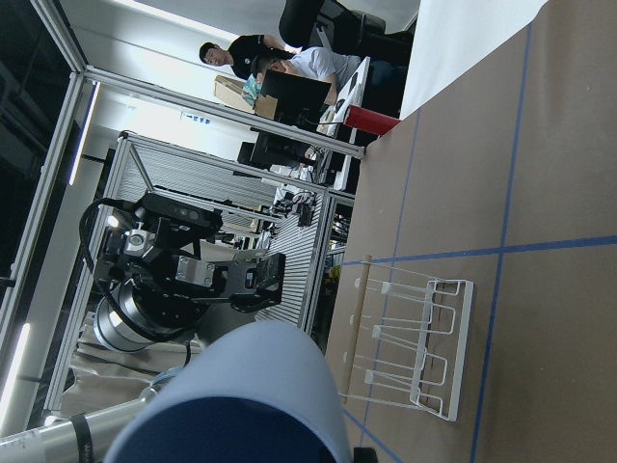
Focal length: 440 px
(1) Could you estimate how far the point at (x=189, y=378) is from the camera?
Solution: 14.9 cm
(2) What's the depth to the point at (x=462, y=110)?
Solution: 92.5 cm
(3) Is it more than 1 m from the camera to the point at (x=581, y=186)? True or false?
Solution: False
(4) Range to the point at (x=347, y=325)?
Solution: 128.7 cm
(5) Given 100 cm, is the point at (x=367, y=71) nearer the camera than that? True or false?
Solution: False
